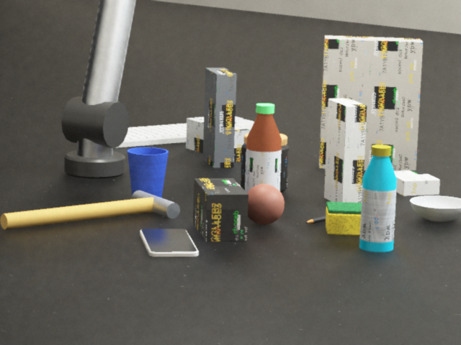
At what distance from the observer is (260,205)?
271.0cm

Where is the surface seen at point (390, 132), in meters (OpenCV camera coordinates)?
(0.306, -0.077, 3.211)

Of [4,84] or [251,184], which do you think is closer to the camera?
[251,184]

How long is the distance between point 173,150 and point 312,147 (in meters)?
0.295

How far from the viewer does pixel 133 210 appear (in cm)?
277.3

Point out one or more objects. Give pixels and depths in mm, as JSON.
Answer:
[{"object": "cup", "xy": [148, 169], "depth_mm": 2856}, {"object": "bottle", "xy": [378, 202], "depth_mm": 2572}]

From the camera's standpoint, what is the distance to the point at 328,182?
2.943m

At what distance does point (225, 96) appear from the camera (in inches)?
125.22

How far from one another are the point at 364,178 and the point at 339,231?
14.1 cm

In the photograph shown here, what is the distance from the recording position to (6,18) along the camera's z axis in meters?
5.663

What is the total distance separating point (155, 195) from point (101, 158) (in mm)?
294

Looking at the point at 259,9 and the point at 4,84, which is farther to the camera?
the point at 259,9

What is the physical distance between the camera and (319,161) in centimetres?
325.8

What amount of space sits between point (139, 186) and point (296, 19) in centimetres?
312.4

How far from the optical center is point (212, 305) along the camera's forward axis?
2263mm

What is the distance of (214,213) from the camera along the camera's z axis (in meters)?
2.610

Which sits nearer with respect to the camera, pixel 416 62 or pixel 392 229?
pixel 392 229

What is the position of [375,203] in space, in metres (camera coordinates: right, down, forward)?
(0.223, 0.048, 2.573)
